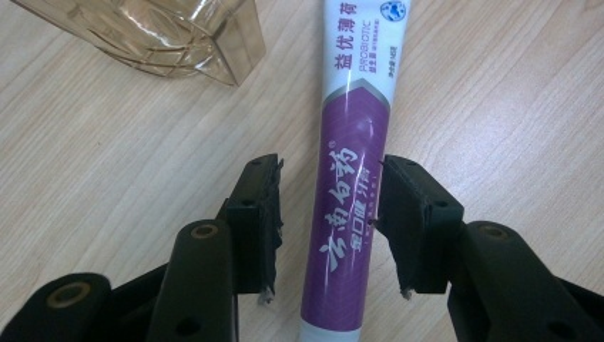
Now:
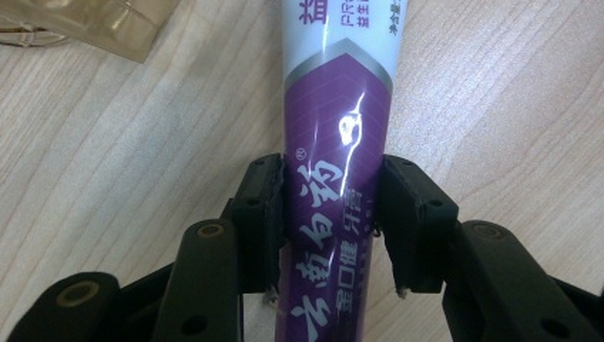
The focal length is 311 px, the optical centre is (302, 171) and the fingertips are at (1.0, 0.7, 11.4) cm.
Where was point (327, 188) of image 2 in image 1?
[348, 165]
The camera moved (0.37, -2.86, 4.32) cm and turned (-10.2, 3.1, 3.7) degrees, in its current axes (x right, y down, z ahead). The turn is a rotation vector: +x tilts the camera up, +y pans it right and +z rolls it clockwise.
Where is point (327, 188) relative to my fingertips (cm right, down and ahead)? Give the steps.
Same point in image 1: (348, 165)
Lens distortion: small
Without the rotation = (348, 165) rotated by (10.2, -3.1, -3.7) degrees = (329, 107)
Disparity in y = 107 - 188 = -81 px
Pixels from centre = 107 - 171 = -64 px
Depth = (focal length × move down - pixels from centre × move ahead) / disparity = (311 × (-2.86) - (-64) × 4.32) / (-81) = (-889.46 - (-276.48)) / (-81) = -612.98 / (-81) = 7.6 cm
Right of the camera = (x - centre x) × depth / focal length = (327 - 302) × 7.6 / 311 = 0.6 cm
Down from the camera = (y - centre y) × depth / focal length = (188 - 171) × 7.6 / 311 = 0.4 cm
Offset = (right, down, depth) - fingertips = (0.6, 0.4, 7.6) - (1.0, 0.7, 11.4) = (-0.4, -0.3, -3.8) cm
Between the fingers? maybe
